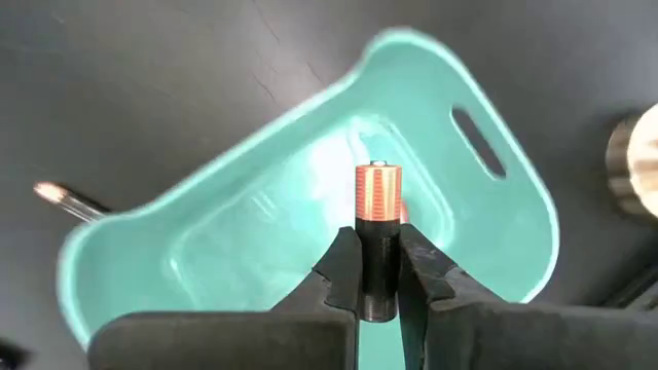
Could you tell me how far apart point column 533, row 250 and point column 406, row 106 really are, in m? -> 0.118m
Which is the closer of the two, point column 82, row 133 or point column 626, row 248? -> point column 82, row 133
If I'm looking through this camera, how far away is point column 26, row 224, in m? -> 0.208m
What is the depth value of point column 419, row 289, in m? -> 0.069m
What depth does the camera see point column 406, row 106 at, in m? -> 0.222m
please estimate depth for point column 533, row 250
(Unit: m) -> 0.196m
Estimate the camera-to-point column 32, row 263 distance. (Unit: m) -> 0.208m
